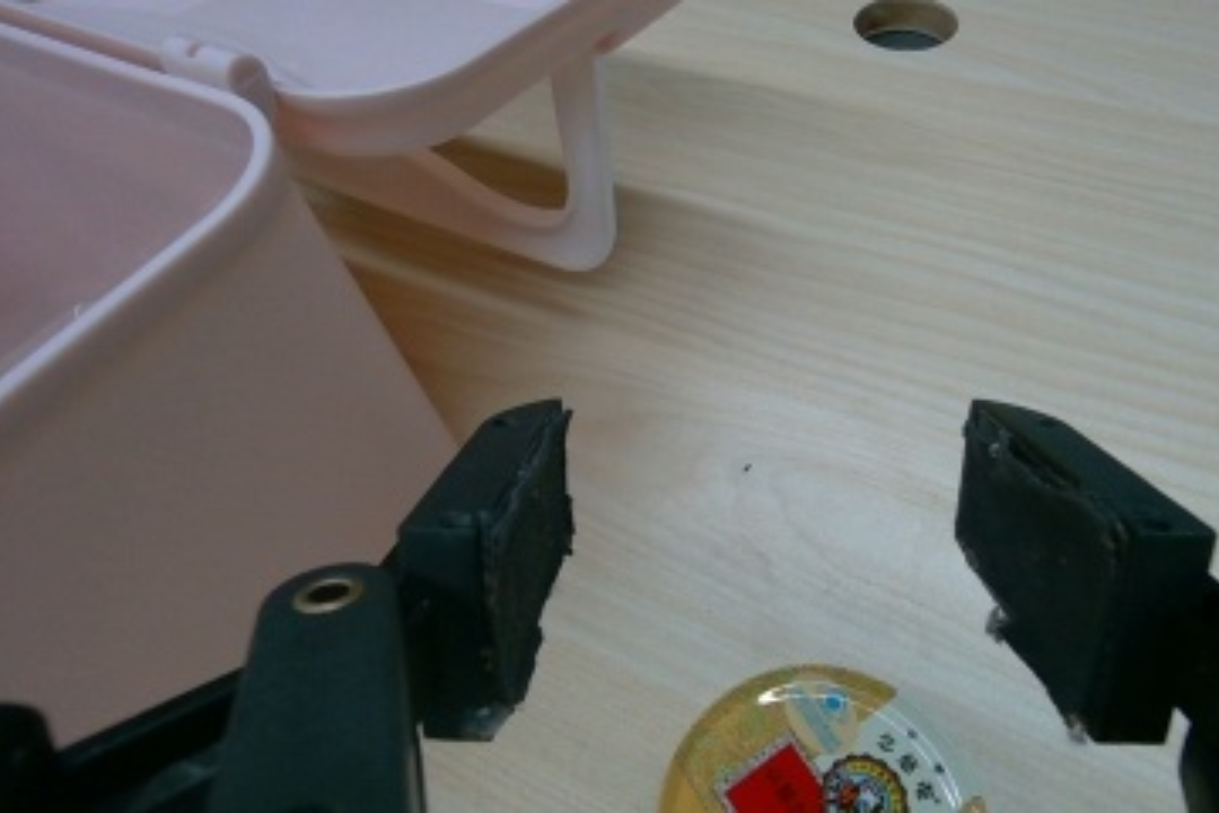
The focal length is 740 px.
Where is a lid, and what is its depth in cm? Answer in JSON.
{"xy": [814, 743], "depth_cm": 16.0}
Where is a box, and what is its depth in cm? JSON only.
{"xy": [218, 442], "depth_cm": 13.1}
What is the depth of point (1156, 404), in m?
0.228
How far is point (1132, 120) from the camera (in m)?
0.305
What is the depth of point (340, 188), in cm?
30.4
